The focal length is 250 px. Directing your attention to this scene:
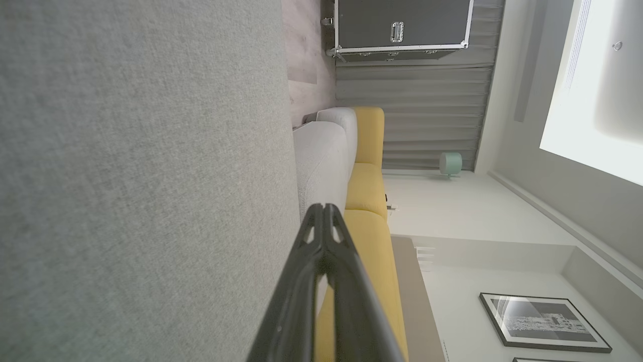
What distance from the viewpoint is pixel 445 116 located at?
10.945ft

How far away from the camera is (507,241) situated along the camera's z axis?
1.88 meters

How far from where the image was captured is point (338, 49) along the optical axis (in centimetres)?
225.8

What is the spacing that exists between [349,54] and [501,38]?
201.6 cm

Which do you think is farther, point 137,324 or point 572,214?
point 572,214

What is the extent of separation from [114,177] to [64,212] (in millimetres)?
24

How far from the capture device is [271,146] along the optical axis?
0.940 ft

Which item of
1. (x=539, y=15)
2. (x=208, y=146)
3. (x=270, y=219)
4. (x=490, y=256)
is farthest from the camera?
(x=539, y=15)

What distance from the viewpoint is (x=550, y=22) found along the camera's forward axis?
8.005ft

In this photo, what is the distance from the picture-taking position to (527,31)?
109.48 inches

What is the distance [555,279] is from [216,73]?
267.3 centimetres

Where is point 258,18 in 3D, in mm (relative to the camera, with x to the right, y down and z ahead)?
(-66, -182, 253)

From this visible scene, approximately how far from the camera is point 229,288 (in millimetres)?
203

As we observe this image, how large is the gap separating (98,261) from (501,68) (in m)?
4.03

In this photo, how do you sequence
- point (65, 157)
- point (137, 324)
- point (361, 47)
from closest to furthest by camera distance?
point (65, 157), point (137, 324), point (361, 47)

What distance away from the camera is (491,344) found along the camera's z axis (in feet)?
4.52

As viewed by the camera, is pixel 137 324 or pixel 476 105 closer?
pixel 137 324

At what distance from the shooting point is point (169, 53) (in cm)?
13.6

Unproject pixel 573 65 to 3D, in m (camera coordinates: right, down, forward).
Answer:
(2.385, -1.198, 2.174)

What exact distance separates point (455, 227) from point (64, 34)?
240.5cm

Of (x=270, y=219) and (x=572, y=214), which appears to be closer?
(x=270, y=219)

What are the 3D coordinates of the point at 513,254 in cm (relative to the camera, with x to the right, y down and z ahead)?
(153.2, 50.4, 190.5)

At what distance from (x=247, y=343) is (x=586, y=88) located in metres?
3.25
